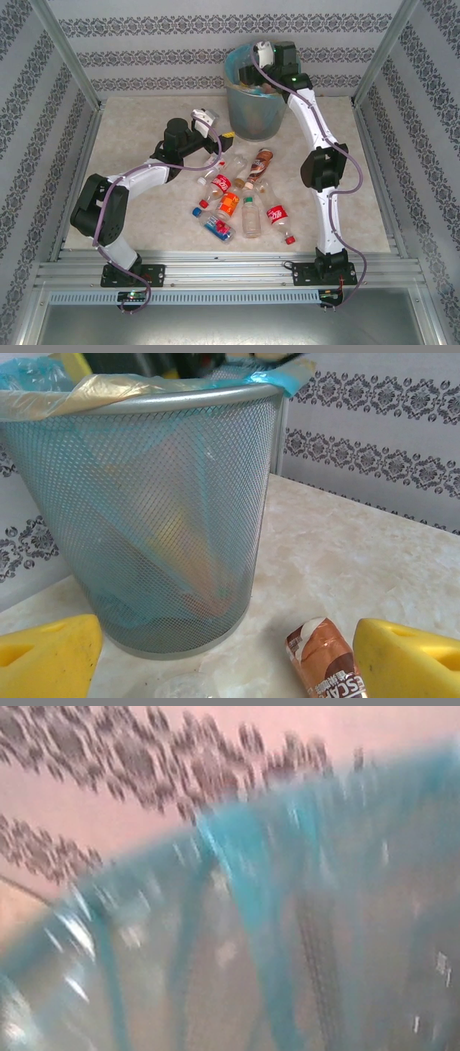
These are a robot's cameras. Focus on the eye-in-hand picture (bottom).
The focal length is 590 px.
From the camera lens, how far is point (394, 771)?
14.6cm

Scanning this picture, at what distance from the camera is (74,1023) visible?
138mm

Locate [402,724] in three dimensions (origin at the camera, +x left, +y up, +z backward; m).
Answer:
(-0.065, 0.057, -0.224)

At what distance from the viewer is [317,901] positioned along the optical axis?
0.515ft

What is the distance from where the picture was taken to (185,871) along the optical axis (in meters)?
0.15

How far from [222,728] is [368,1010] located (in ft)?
0.53

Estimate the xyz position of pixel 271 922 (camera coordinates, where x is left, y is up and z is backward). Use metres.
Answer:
(-0.011, -0.012, -0.157)

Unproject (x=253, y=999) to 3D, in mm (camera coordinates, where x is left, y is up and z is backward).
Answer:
(-7, -35, -167)

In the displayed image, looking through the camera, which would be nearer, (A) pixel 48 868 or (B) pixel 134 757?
(B) pixel 134 757

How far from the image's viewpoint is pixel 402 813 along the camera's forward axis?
0.15 metres

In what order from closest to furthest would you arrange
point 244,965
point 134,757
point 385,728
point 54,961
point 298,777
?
point 54,961
point 244,965
point 385,728
point 298,777
point 134,757

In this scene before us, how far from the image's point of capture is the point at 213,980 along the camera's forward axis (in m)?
0.16

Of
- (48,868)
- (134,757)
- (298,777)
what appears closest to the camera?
(298,777)

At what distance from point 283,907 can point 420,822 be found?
4.1 cm

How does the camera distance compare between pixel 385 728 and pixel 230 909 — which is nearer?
pixel 230 909

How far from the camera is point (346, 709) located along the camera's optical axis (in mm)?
236

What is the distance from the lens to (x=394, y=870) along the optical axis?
0.15m

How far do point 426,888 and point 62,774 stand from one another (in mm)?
313

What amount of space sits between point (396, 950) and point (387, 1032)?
0.03 metres

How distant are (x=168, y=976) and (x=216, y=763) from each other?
0.18m

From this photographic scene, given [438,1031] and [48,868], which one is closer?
[438,1031]

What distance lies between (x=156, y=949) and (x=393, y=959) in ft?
0.23

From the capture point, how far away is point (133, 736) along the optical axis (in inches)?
13.22
